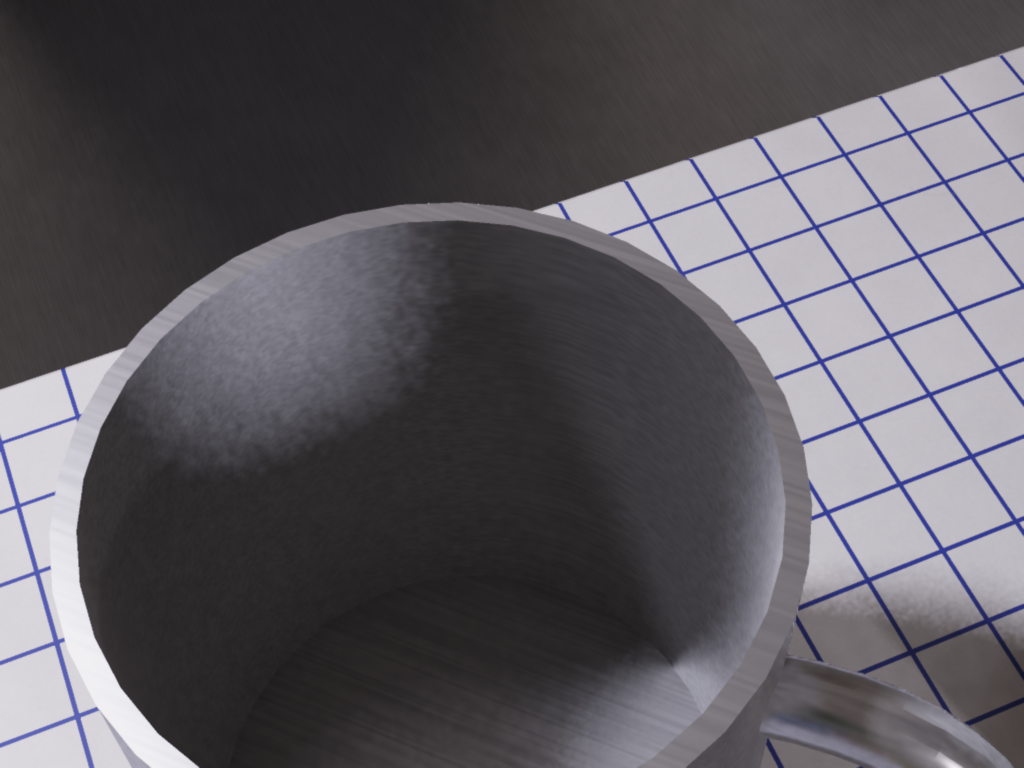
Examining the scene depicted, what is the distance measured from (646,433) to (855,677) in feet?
0.185

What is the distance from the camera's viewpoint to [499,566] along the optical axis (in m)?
0.290

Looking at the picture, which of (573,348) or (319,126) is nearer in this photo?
(573,348)

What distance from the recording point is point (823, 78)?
1.356 meters

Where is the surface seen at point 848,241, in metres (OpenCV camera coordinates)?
(0.068, -0.029, 0.339)

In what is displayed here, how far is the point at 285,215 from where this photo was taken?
1290mm

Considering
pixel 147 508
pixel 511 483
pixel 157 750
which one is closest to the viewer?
pixel 157 750

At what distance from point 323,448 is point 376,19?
1206 millimetres

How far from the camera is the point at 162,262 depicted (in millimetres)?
1267

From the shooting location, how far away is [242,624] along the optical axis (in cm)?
26.3

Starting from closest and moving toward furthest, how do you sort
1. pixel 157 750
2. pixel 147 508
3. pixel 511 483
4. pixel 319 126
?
pixel 157 750 → pixel 147 508 → pixel 511 483 → pixel 319 126

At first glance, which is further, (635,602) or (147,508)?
(635,602)

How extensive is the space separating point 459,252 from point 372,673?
0.093 metres

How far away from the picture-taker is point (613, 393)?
235 millimetres

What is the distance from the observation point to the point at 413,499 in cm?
27.0

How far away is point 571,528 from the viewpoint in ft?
0.894

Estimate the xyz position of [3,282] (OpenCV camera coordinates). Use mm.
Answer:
(-382, -76, 1260)

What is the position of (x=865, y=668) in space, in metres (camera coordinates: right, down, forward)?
(0.060, 0.048, 0.286)

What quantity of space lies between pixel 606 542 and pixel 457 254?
0.227 ft

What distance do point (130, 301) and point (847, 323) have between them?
98.5 cm

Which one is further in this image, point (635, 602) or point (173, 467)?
point (635, 602)

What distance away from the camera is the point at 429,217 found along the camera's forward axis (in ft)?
0.707
